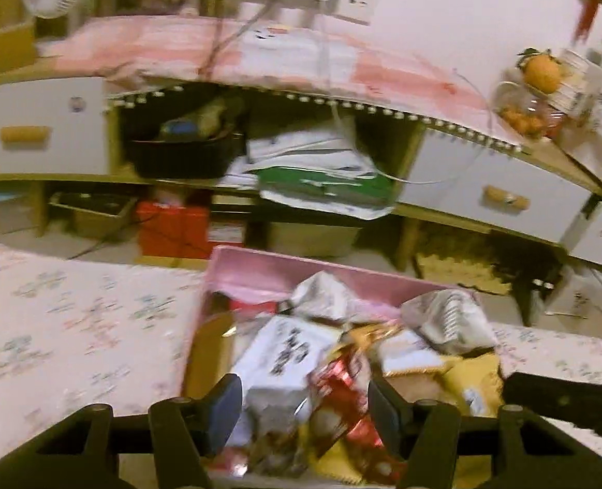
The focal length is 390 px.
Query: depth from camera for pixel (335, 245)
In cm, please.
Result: About 86.6 cm.
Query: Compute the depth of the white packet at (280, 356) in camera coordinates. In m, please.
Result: About 0.234 m.
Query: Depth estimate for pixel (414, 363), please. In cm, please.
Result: About 24.4 cm.
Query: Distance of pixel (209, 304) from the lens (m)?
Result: About 0.297 m.
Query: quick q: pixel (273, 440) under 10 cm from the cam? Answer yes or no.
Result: No.
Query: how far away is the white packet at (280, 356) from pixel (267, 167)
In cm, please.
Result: About 48.5 cm.
